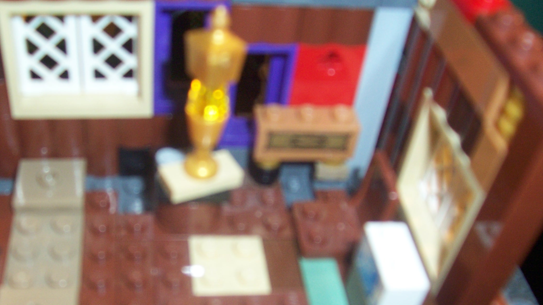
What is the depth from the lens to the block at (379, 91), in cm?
16.2
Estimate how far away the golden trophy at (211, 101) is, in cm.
13.0
